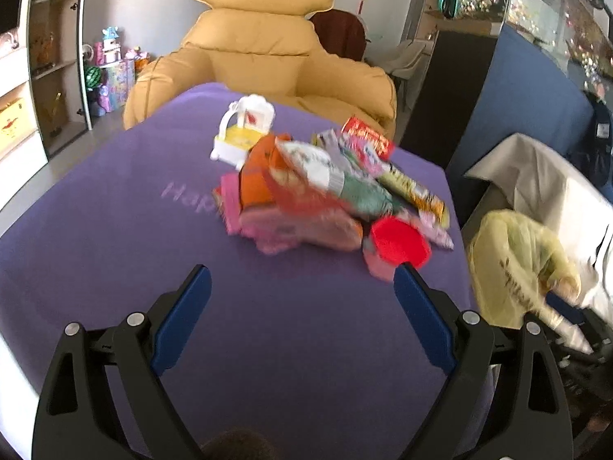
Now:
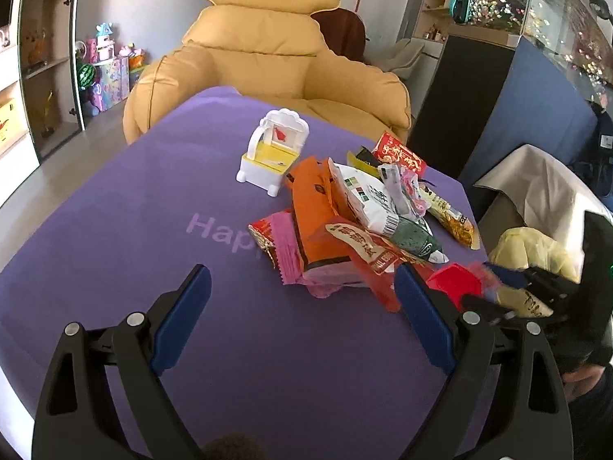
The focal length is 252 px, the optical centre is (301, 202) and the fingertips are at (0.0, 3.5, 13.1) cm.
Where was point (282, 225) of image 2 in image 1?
[231, 185]
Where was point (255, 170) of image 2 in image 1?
[226, 149]
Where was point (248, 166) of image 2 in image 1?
[221, 146]
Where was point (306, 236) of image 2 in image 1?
[248, 193]
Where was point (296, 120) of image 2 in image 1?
[262, 103]
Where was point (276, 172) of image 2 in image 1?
[242, 149]
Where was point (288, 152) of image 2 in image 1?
[259, 133]
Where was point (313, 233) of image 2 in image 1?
[255, 191]
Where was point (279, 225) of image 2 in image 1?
[227, 182]
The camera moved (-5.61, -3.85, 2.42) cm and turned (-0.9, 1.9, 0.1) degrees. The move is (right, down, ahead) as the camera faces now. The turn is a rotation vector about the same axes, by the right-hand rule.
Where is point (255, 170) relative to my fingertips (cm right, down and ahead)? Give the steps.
Same point in image 1: (226, 149)
Lens distortion: too large to triangulate
Estimated depth ≈ 28.4 cm
Right of the camera = (x − centre x) × depth ÷ focal length = (255 − 301) × 28.4 ÷ 252 = -5.2 cm
Down from the camera = (y − centre y) × depth ÷ focal length = (170 − 202) × 28.4 ÷ 252 = -3.6 cm
From the fingertips = (right, down, depth) − fingertips = (-5.2, -3.6, 28.4) − (0.0, 3.5, 13.1) = (-5.2, -7.1, 15.3) cm
Between the fingers? no
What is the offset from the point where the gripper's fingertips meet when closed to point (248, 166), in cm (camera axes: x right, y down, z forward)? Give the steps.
Same point in image 1: (221, 146)
Lens distortion: too large to triangulate
Estimated depth ≈ 28.4 cm
Right of the camera = (x − centre x) × depth ÷ focal length = (248 − 301) × 28.4 ÷ 252 = -6.0 cm
Down from the camera = (y − centre y) × depth ÷ focal length = (166 − 202) × 28.4 ÷ 252 = -4.1 cm
From the fingertips = (right, down, depth) − fingertips = (-6.0, -4.1, 28.4) − (0.0, 3.5, 13.1) = (-6.0, -7.6, 15.3) cm
Between the fingers? no
